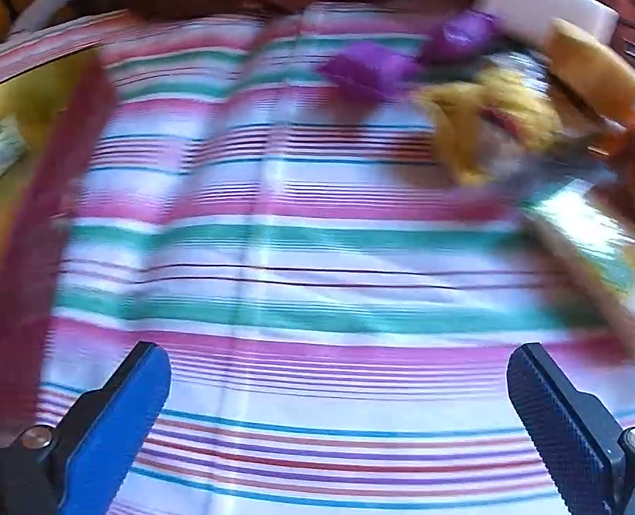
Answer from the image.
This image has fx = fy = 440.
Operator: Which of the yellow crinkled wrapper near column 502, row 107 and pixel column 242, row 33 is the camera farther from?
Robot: pixel column 242, row 33
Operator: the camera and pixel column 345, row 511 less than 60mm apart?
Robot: nope
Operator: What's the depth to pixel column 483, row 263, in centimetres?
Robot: 20.3cm
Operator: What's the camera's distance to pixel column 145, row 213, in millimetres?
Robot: 251mm
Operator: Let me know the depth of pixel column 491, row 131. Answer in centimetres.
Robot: 19.6cm
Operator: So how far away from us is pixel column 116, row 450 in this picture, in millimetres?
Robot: 84mm
